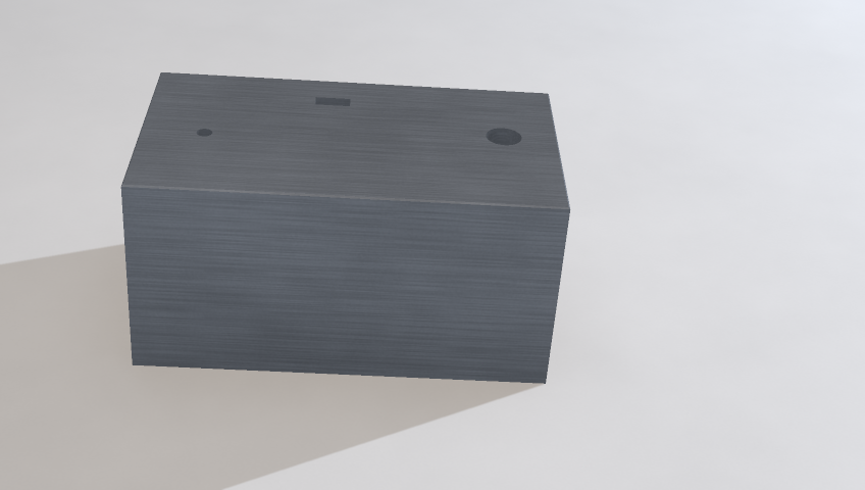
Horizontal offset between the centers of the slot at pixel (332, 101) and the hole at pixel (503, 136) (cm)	6.0
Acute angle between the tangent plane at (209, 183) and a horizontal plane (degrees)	0
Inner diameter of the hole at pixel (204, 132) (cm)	0.5
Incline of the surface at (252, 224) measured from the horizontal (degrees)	90
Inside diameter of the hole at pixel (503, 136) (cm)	1.2
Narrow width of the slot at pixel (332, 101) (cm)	0.5
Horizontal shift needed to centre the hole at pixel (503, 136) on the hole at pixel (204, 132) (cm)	9.7
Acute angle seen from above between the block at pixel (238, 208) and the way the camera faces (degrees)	87
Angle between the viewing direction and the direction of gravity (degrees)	57
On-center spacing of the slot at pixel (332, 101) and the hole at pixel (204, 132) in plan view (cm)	4.8
